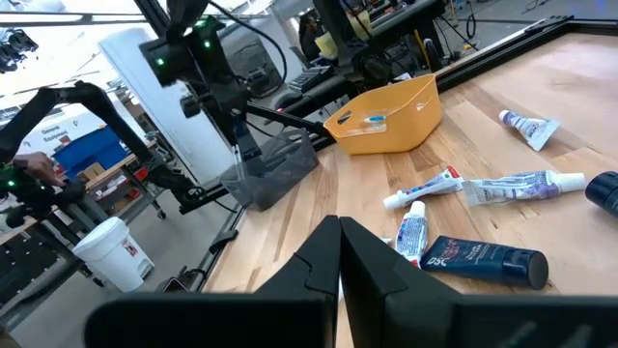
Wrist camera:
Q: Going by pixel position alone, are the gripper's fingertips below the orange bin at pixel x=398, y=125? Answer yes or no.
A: Yes.
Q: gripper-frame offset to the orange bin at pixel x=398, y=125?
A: 5.1 in to the right, 1.8 in down and 15.8 in forward.
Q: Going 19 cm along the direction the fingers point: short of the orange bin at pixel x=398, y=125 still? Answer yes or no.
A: Yes.
